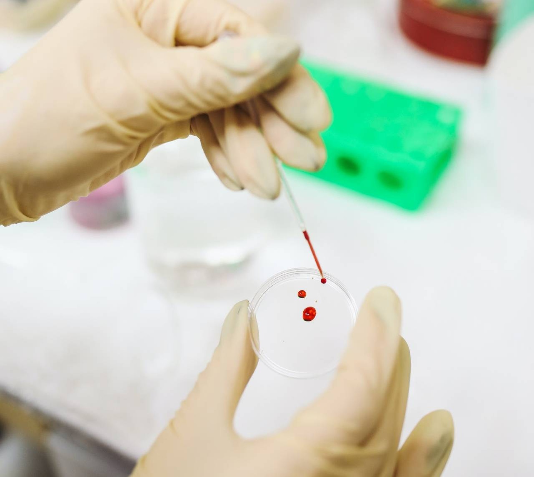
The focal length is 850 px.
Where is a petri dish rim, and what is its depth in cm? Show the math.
Location: (277, 282)
Opposite edges: (274, 370), (312, 269)
Apparent size = √((312 − 274)² + (370 − 269)²) = 108 px
True size ≈ 3.8 cm
Depth = focal length × true size ÷ apparent size = 850 × 3.8 ÷ 108 = 29.9 cm
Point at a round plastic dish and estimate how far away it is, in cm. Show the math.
Location: (297, 332)
Opposite edges: (282, 374), (318, 271)
Apparent size = √((318 − 282)² + (374 − 271)²) = 109 px
True size ≈ 3.8 cm
Depth = focal length × true size ÷ apparent size = 850 × 3.8 ÷ 109 = 29.6 cm
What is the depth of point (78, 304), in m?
0.40
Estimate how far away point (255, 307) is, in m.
0.29
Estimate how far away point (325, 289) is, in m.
0.30
